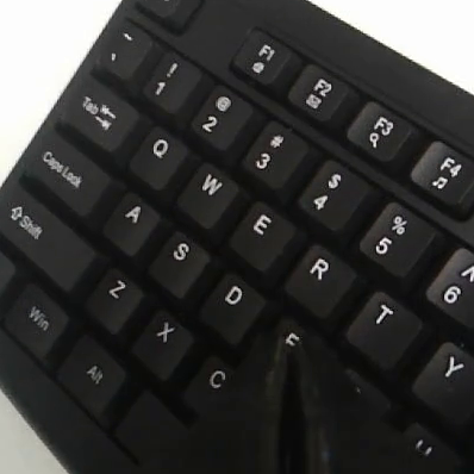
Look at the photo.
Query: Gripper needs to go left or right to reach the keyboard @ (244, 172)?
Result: Pretty sure it's left.
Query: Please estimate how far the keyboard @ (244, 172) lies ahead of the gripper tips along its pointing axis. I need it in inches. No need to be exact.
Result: 2 inches.
